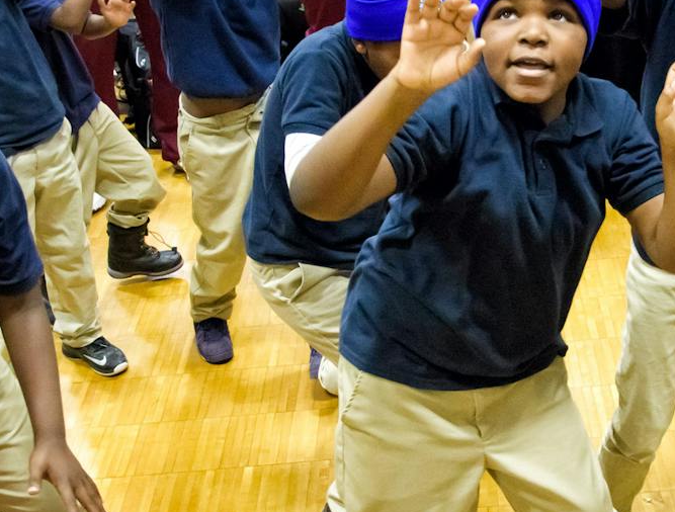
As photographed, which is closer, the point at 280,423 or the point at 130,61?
the point at 280,423

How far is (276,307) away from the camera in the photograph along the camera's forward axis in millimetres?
2763

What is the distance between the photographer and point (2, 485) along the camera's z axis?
218cm

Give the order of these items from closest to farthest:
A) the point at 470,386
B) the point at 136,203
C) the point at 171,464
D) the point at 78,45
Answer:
the point at 470,386
the point at 171,464
the point at 136,203
the point at 78,45

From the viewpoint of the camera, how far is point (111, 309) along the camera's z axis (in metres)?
3.85

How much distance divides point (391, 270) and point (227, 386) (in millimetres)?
1544

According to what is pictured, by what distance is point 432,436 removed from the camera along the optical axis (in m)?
2.01

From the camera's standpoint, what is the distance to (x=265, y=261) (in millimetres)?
2694

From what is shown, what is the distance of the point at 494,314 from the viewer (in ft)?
6.27

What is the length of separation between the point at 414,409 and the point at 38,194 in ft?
5.23

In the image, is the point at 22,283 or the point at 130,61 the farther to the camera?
the point at 130,61

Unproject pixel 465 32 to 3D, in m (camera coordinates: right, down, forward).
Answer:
(0.16, -0.28, 1.48)

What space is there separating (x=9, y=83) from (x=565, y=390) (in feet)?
5.53

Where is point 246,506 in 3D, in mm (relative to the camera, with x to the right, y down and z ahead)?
(-223, 609, 2871)

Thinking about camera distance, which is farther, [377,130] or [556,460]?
[556,460]

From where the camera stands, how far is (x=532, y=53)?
5.90 ft

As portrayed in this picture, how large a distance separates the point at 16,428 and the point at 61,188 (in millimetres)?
1140

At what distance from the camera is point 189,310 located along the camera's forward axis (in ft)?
12.5

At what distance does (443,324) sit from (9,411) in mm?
867

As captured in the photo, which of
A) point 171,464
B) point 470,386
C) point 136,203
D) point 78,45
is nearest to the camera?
point 470,386

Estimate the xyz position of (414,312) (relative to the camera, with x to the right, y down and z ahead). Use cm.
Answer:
(12, 9, 193)

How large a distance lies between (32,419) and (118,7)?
1.57 m

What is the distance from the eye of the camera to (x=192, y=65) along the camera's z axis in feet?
10.5
